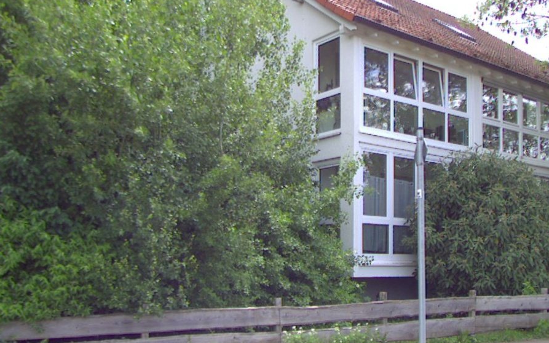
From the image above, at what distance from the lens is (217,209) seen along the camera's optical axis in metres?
8.94

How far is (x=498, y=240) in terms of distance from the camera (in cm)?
1269

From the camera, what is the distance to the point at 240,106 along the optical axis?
10895 millimetres

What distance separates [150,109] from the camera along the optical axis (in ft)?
25.2

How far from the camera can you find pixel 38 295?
7.20 metres

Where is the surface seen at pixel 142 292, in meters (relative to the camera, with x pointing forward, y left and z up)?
(7.76, 1.73, -1.51)

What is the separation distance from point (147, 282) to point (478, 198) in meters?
7.98

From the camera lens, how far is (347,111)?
13.5 metres

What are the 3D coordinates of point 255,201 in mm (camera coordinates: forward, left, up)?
(9544, 309, -469)

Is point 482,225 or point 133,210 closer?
point 133,210

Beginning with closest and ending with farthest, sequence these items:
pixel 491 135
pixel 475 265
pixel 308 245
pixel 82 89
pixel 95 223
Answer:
1. pixel 82 89
2. pixel 95 223
3. pixel 308 245
4. pixel 475 265
5. pixel 491 135

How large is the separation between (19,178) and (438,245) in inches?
359

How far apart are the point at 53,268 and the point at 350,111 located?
310 inches

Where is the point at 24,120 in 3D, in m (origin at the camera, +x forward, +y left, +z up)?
(7.20, 2.96, 0.58)

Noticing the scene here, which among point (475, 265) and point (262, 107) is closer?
point (262, 107)

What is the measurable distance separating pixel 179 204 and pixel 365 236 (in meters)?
8.08

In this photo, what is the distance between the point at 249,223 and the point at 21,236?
409 centimetres

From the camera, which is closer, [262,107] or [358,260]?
[262,107]

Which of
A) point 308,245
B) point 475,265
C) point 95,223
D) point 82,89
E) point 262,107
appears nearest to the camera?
point 82,89

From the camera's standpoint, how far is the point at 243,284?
891 centimetres

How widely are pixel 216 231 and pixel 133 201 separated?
1402 millimetres

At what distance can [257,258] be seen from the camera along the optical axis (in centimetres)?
960

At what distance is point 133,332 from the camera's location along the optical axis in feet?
28.6
